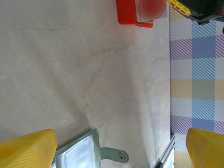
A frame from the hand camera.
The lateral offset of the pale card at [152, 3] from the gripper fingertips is 58 millimeters to the right.
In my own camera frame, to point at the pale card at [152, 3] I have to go up.
